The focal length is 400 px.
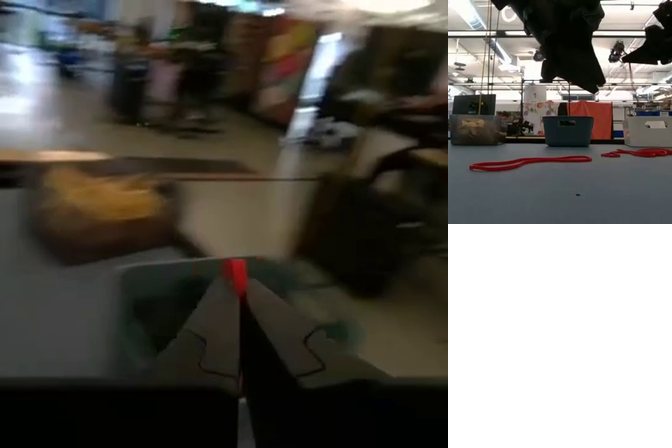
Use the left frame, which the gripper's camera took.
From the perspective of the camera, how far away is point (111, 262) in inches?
19.46

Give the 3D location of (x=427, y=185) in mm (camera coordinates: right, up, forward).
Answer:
(1345, 251, 2763)

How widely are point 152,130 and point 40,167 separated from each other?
3.653 meters

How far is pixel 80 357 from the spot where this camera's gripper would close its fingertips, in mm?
288

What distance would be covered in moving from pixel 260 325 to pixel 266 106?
15.307ft

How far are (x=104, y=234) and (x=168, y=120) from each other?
3.865 meters

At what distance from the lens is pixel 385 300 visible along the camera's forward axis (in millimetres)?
2339

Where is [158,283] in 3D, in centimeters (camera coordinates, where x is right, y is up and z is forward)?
(-6.1, -5.5, 37.4)

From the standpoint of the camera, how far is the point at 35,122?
3200 mm

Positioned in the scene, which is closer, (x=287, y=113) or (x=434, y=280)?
(x=434, y=280)

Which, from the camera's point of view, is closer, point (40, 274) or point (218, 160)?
point (40, 274)

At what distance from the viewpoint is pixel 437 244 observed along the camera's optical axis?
2600 mm

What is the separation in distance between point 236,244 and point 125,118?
2202 millimetres

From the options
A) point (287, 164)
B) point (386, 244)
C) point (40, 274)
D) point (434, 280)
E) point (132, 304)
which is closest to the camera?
point (132, 304)

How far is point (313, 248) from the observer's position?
245.2 centimetres

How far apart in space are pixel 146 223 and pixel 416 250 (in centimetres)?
241.4

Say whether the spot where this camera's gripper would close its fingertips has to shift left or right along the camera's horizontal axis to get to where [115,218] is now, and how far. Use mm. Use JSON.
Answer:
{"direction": "left", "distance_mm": 137}

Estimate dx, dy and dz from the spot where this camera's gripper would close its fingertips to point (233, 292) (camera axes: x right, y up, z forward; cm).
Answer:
(-0.2, 0.3, -1.3)

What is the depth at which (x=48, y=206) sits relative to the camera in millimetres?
469

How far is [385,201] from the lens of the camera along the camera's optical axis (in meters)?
2.299

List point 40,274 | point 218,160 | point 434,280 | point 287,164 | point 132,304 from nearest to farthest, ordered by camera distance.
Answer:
point 132,304
point 40,274
point 434,280
point 218,160
point 287,164

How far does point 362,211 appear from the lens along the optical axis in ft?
7.521

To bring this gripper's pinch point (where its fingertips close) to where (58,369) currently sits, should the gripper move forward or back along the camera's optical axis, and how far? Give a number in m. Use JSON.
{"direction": "forward", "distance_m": 0.220}

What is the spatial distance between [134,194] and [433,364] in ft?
6.145

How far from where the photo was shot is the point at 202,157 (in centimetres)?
365.0

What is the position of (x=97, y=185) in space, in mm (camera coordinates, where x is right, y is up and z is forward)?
(-165, 51, 520)

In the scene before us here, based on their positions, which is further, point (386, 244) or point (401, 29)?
point (401, 29)
